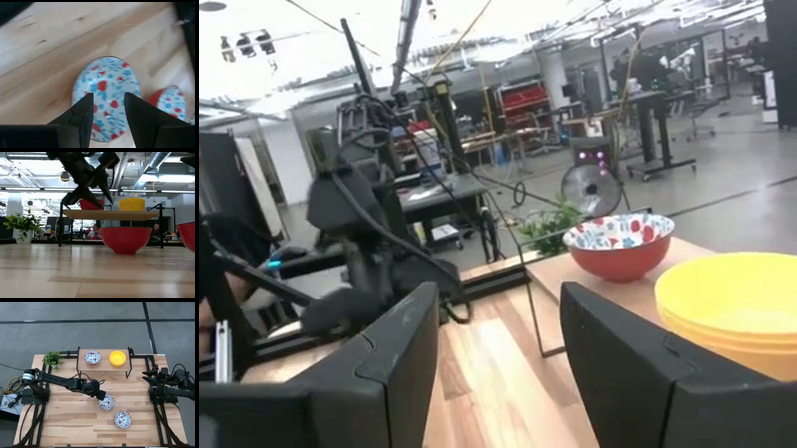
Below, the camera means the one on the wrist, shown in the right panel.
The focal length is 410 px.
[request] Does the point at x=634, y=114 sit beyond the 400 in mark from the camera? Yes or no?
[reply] no
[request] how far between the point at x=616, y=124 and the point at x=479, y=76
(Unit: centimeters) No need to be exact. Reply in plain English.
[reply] The vector from the point at x=616, y=124 to the point at x=479, y=76 has a length of 180 cm.
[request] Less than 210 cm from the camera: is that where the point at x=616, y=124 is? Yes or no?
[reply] no
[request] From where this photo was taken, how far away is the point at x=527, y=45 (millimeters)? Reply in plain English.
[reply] Seen from the camera, the point at x=527, y=45 lies at a depth of 4875 mm.
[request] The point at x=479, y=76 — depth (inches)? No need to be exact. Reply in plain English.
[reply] Looking through the camera, the point at x=479, y=76 is about 191 in away.
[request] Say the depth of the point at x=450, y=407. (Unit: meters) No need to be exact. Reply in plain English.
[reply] The distance from the camera to the point at x=450, y=407 is 0.54 m.
